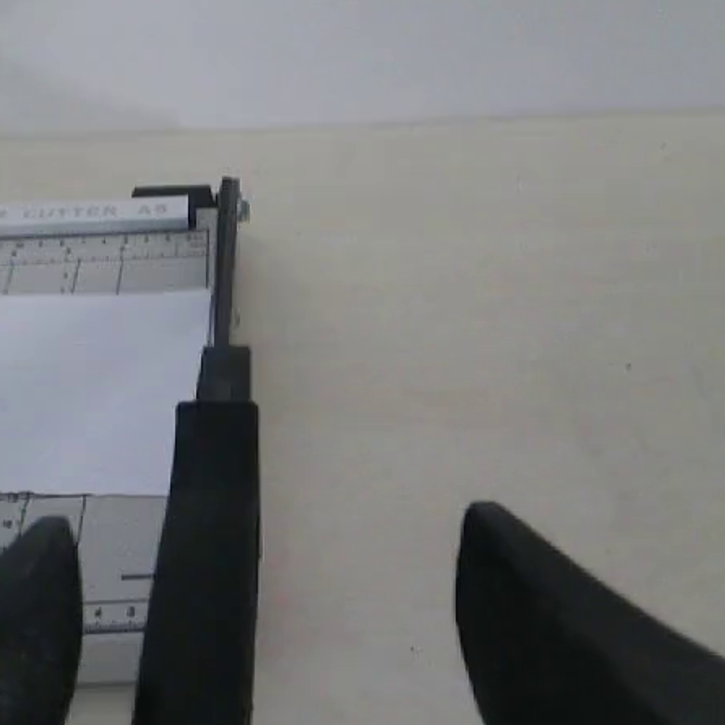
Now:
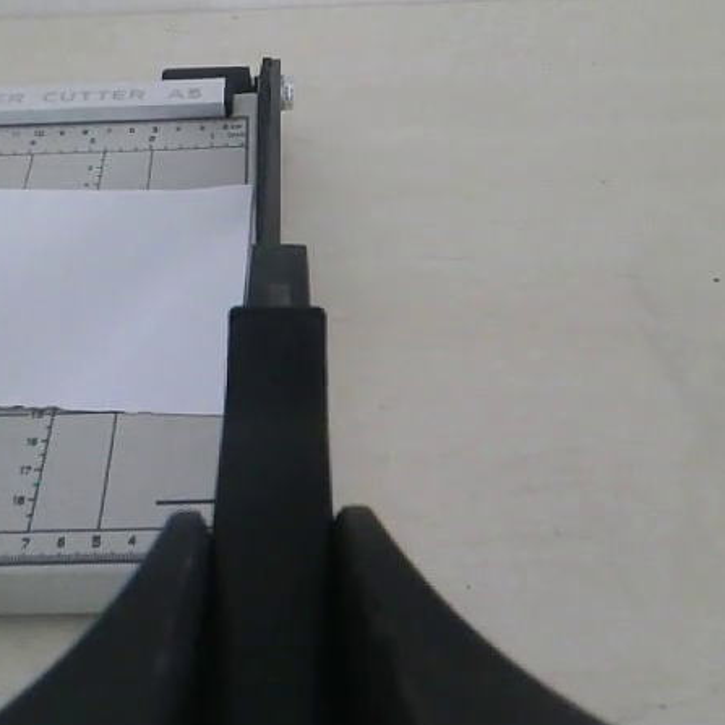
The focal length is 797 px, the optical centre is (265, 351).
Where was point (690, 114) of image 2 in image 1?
[604, 222]
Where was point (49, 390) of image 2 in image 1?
[24, 476]
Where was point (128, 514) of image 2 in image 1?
[95, 588]
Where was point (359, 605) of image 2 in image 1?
on the gripper
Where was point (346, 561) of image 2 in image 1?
on the gripper
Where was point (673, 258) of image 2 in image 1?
[590, 350]
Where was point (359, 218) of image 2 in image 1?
[310, 316]
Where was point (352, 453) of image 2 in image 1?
[303, 531]
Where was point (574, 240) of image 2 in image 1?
[503, 335]
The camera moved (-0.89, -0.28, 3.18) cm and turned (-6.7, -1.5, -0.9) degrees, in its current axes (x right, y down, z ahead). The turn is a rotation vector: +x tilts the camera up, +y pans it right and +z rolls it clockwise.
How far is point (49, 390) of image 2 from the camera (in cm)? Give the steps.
Match in image 1: (24, 476)
Lens distortion: small
With the camera's turn undone = (24, 476) rotated by (6.7, 1.5, 0.9) degrees = (48, 378)
Parallax in y = 378 - 390 = -12 px
Pixels from centre = 378 - 351 = 27 px
Depth = (focal length * move down - pixels from centre * move ahead) / parallax = (797 * (-0.28) - 27 * 3.18) / (-12) = (-223.16 - 85.86) / (-12) = -309.02 / (-12) = 25.8 cm
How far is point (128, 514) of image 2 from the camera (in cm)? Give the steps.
Match in image 1: (95, 588)
Lens distortion: small
With the camera's turn undone = (95, 588) rotated by (6.7, 1.5, 0.9) degrees = (118, 486)
Parallax in y = 486 - 514 = -28 px
Pixels from centre = 486 - 351 = 135 px
Depth = (focal length * move down - pixels from centre * move ahead) / parallax = (797 * (-0.28) - 135 * 3.18) / (-28) = (-223.16 - 429.3) / (-28) = -652.46 / (-28) = 23.3 cm
